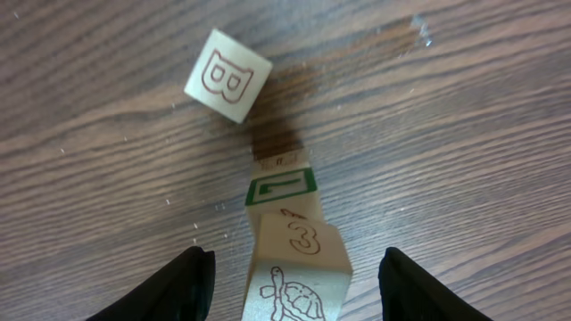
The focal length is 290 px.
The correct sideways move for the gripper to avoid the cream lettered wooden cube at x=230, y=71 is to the right.
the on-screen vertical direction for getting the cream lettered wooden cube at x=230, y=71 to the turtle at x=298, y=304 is down
